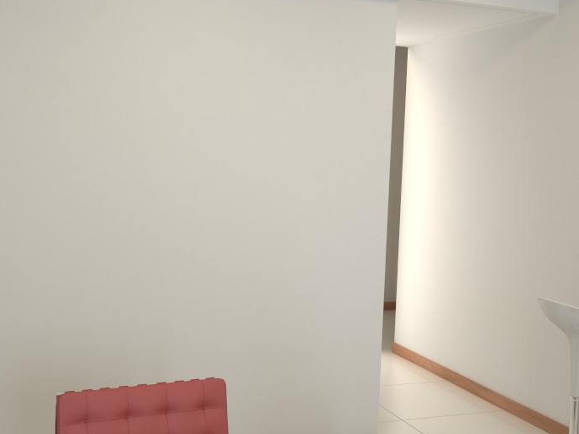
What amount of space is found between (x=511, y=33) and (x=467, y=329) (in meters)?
2.26

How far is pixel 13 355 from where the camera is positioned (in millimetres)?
3931

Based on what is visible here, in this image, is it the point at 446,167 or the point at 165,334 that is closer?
the point at 165,334

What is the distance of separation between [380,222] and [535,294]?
1.31m

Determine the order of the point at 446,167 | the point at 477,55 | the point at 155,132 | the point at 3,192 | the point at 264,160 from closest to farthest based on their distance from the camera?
the point at 3,192, the point at 155,132, the point at 264,160, the point at 477,55, the point at 446,167

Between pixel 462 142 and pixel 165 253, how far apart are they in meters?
2.83

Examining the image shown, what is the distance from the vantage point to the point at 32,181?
388cm

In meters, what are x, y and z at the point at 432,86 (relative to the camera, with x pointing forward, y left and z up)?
(6.34, -1.21, 1.10)

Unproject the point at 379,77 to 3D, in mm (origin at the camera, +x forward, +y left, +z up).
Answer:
(4617, -555, 865)

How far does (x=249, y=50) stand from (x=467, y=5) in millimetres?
1526

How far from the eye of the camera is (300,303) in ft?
14.9

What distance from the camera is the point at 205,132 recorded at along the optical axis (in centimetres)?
422

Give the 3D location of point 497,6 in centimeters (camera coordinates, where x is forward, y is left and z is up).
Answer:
(480, -133, 135)

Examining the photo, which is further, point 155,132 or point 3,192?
point 155,132

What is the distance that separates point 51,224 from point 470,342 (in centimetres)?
341

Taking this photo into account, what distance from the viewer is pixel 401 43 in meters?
6.49

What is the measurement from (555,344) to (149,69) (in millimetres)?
3156

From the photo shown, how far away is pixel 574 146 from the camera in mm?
4875

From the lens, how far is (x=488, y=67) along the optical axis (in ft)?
18.6

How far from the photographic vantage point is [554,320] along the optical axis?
14.1 feet

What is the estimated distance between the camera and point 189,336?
4.30 meters

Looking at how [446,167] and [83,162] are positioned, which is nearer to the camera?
[83,162]

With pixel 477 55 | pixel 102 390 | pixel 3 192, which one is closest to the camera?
pixel 102 390
